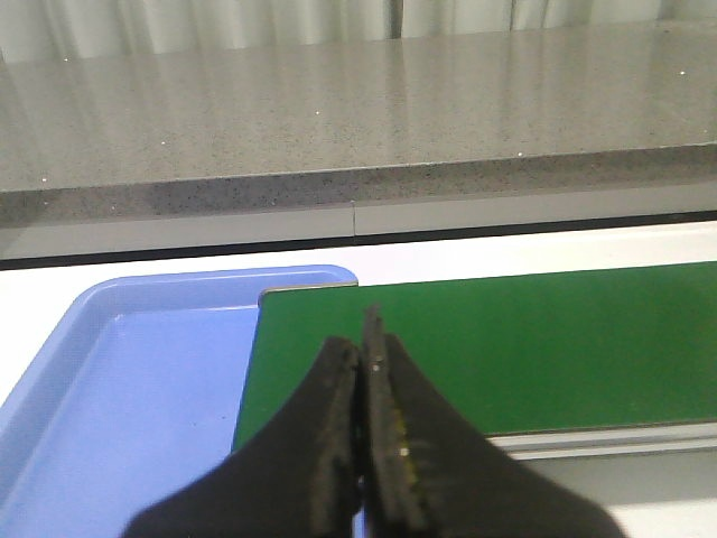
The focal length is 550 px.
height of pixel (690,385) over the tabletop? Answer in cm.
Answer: 7.1 cm
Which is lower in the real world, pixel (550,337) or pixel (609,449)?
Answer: Pixel (609,449)
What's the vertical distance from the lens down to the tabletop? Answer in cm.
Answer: 32.5 cm
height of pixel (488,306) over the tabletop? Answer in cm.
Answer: 6.9 cm
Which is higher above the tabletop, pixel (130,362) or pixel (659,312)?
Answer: Pixel (659,312)
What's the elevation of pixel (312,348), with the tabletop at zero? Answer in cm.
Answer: 6.7 cm
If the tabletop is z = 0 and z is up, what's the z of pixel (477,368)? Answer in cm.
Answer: 6.8 cm
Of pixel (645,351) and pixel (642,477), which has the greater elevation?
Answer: Pixel (645,351)
